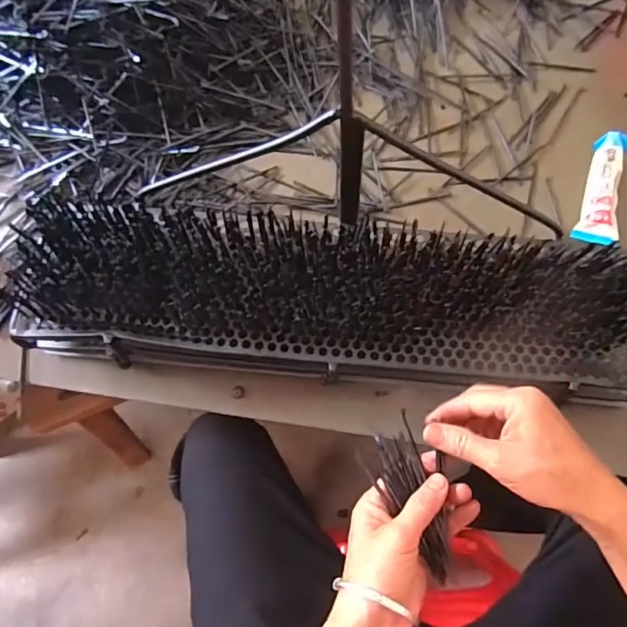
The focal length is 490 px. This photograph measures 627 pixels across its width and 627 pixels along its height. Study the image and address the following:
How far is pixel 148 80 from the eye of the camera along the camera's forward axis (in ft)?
2.00

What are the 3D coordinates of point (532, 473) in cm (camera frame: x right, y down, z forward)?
(14.7, 10.6, 31.7)

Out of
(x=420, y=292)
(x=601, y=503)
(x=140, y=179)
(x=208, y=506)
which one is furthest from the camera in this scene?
(x=140, y=179)

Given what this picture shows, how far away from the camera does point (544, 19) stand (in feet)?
2.18

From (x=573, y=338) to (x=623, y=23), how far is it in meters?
0.54

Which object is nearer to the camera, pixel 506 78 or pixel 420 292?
pixel 420 292

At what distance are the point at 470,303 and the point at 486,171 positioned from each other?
8.90 inches

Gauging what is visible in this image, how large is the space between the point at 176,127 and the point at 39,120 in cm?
16.6

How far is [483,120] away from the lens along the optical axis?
613mm

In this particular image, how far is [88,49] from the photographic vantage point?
0.61 m

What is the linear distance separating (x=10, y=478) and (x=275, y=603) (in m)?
0.86

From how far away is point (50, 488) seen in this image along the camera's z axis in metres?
1.05

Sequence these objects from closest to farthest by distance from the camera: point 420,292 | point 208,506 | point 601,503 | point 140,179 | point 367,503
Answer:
point 601,503
point 367,503
point 420,292
point 208,506
point 140,179

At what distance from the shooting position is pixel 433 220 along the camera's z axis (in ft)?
1.86

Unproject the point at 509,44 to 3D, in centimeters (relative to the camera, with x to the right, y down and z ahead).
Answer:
(26.9, -36.5, 64.8)

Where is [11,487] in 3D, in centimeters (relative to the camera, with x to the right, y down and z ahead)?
(-63.1, 36.8, 108.3)

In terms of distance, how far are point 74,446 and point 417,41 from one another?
39.35 inches

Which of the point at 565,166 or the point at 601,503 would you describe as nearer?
the point at 601,503

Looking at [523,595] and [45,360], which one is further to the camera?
[45,360]

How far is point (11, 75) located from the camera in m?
0.62

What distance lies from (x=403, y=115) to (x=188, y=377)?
1.365ft

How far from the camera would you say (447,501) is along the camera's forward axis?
37.5 centimetres

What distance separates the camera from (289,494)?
0.54 m
